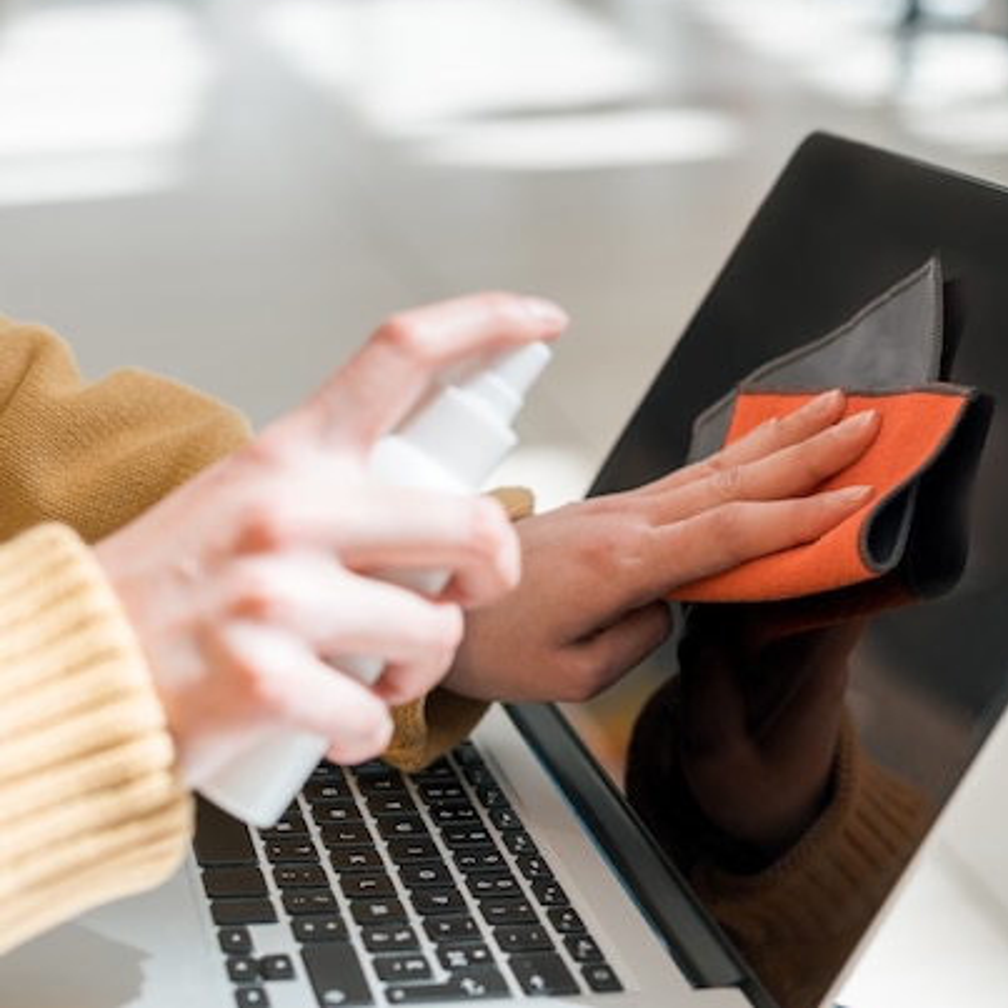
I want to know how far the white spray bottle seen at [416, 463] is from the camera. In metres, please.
0.774
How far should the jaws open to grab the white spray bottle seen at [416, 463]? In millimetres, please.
30
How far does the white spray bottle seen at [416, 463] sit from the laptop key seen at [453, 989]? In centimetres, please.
20.1
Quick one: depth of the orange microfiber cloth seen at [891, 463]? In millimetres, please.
961
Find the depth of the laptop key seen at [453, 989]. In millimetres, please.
910
